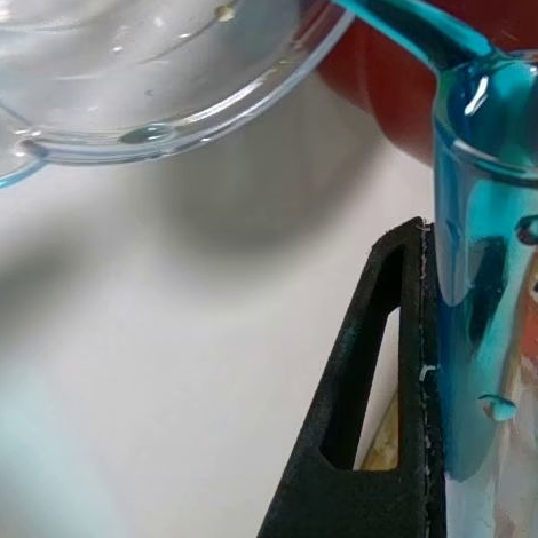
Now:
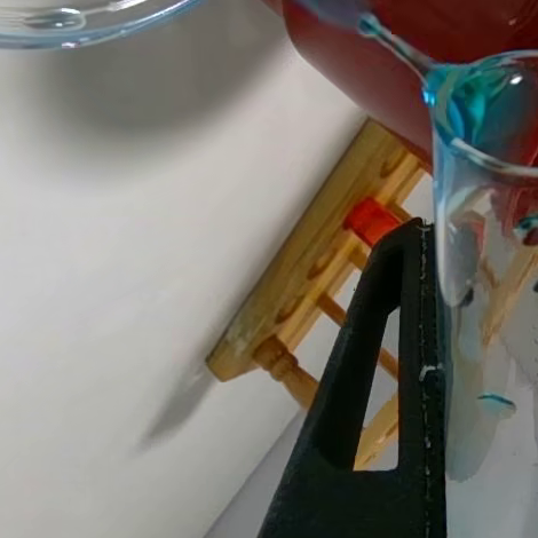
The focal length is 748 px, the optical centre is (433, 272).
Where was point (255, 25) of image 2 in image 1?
[351, 129]
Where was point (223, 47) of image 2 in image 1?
[328, 153]
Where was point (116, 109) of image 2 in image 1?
[236, 225]
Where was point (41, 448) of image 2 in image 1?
out of view
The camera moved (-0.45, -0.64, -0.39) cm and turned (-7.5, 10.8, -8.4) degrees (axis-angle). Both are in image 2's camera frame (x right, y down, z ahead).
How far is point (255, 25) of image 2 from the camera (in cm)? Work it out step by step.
Match in image 1: (351, 129)
Lens distortion: small
Without the rotation = (351, 129) rotated by (7.5, -10.8, 8.4) degrees = (229, -5)
Shift in y = -5 - 25 = -30 px
Pixels from centre = -5 - 272 = -277 px
Depth = (focal length * move down - pixels from centre * move ahead) / shift = (748 * (-0.64) - (-277) * (-0.39)) / (-30) = (-478.72 - 108.03) / (-30) = -586.75 / (-30) = 19.6 cm
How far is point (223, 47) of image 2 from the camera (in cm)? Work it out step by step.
Match in image 1: (328, 153)
Lens distortion: small
Without the rotation = (328, 153) rotated by (7.5, -10.8, 8.4) degrees = (201, 16)
Shift in y = 16 - 47 = -31 px
Pixels from centre = 16 - 272 = -256 px
Depth = (focal length * move down - pixels from centre * move ahead) / shift = (748 * (-0.64) - (-256) * (-0.39)) / (-31) = (-478.72 - 99.84) / (-31) = -578.56 / (-31) = 18.7 cm
